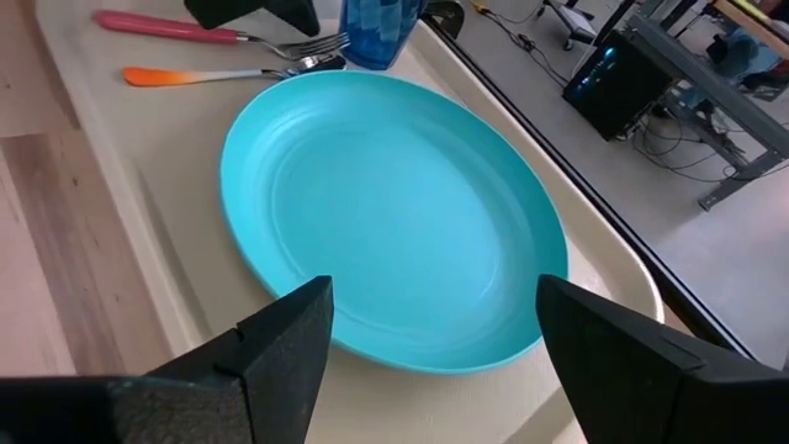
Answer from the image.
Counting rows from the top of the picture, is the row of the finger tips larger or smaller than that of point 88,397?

smaller

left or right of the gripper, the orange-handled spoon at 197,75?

left

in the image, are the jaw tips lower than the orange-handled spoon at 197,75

yes

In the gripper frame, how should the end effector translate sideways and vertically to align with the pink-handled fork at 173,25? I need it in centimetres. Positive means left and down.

[19.5, -9.1]

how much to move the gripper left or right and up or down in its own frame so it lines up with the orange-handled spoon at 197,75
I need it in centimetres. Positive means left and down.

[16.9, -5.3]

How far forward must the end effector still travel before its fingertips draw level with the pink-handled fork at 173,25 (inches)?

10.0

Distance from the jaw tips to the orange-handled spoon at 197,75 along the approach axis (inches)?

9.0

